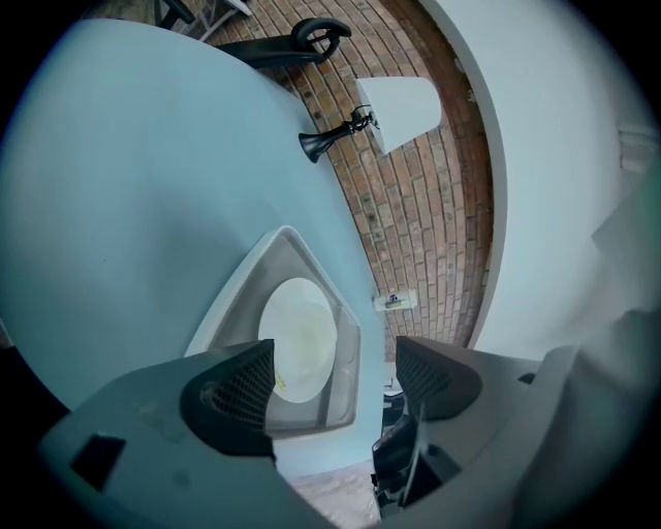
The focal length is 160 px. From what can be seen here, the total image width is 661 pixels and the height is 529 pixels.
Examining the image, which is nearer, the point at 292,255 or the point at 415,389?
the point at 415,389

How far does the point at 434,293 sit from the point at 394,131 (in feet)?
3.022

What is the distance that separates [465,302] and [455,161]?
882 mm

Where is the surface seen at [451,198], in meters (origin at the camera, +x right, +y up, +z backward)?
(0.543, 0.303, -0.581)

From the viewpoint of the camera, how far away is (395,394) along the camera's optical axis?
1472 mm

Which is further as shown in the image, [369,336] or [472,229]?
[472,229]

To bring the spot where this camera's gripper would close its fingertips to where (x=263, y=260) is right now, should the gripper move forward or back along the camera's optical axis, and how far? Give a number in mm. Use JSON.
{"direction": "forward", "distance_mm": 50}

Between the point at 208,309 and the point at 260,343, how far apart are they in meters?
0.072

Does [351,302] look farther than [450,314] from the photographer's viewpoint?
No

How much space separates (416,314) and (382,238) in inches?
25.37

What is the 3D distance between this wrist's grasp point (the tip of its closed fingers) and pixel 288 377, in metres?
0.102

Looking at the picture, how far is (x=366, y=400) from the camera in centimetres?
37.1

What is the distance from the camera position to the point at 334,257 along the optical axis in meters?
0.391

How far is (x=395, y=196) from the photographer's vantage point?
2.098 feet

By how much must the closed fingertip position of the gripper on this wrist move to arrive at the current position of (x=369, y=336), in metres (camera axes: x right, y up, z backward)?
(0.124, -0.209, -0.425)

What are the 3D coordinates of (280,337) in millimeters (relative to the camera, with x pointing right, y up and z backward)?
(-58, -80, -157)

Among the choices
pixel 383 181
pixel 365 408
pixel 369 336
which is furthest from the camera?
pixel 383 181

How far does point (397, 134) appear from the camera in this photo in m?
0.299

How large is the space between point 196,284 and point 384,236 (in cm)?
76.2

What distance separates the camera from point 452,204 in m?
0.592

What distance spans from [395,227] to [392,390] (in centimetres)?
174.8

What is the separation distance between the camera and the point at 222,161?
139mm

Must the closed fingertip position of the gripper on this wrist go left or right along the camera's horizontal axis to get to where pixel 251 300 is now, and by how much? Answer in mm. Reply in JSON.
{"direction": "left", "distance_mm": 86}

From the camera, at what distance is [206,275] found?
0.112m

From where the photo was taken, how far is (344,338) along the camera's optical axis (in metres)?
0.296

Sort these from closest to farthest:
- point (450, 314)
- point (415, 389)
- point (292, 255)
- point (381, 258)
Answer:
1. point (415, 389)
2. point (292, 255)
3. point (381, 258)
4. point (450, 314)

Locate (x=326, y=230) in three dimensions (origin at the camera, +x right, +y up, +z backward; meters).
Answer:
(-0.016, 0.086, -0.389)
